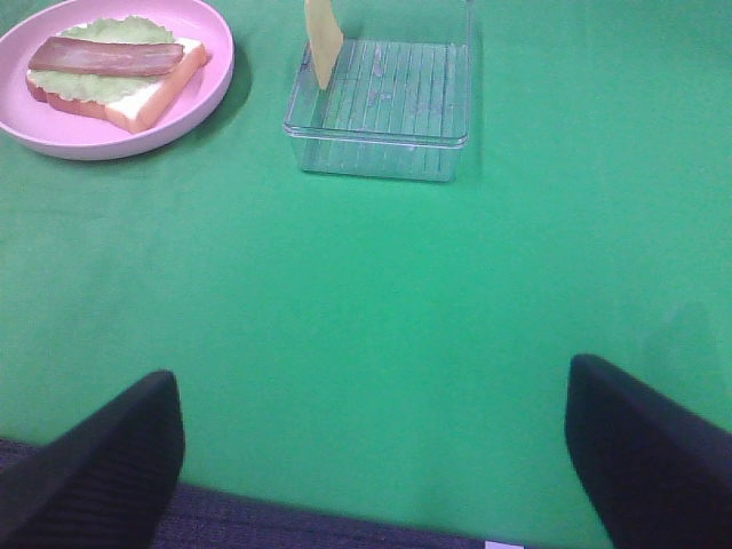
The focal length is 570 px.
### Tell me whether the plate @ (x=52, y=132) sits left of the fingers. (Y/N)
Y.

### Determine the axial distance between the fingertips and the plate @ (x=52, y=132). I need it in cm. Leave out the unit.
38

